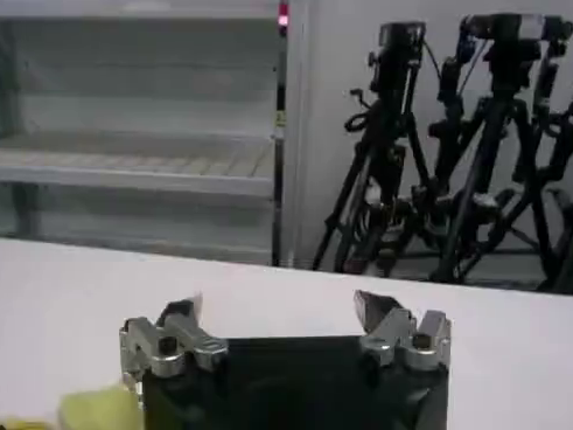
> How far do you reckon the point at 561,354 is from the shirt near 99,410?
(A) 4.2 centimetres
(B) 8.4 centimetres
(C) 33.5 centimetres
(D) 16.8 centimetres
C
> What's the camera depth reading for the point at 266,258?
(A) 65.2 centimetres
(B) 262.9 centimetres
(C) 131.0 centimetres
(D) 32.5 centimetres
C
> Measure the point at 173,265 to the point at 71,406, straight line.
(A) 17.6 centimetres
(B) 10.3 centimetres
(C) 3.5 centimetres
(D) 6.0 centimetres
A
